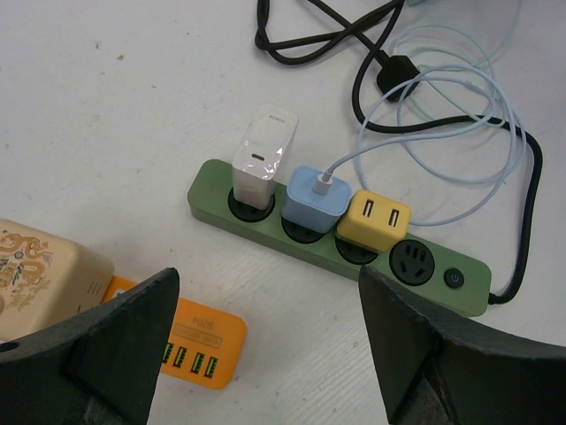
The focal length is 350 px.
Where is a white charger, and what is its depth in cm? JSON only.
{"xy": [263, 155], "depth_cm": 22.0}
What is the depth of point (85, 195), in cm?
28.5
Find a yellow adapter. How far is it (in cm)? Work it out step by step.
Position in the image: (374, 221)
Edge pixels: (346, 212), (405, 234)
Apparent size = √((405 - 346)² + (234 - 212)²) = 63 px
Real size ≈ 4.1 cm
Depth = focal length × real size / apparent size = 350 × 4.1 / 63 = 22.8 cm
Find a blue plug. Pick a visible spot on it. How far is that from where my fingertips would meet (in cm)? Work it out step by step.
Where the fingertips would meet: pixel (269, 272), depth ≈ 14.8 cm
Blue plug: pixel (316, 202), depth ≈ 22.8 cm
Ahead = object depth - fingertip depth = 22.8 - 14.8 = 8.0 cm
Right of the fingertips ≈ 2.6 cm
Down from the fingertips ≈ -3.3 cm
Total distance = √(ahead² + right² + down²) = √(8.0² + 2.6² + (-3.3)²) = 9.0 cm
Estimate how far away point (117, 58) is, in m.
0.331
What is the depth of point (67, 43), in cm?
33.1
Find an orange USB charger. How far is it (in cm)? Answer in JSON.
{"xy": [199, 345], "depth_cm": 23.0}
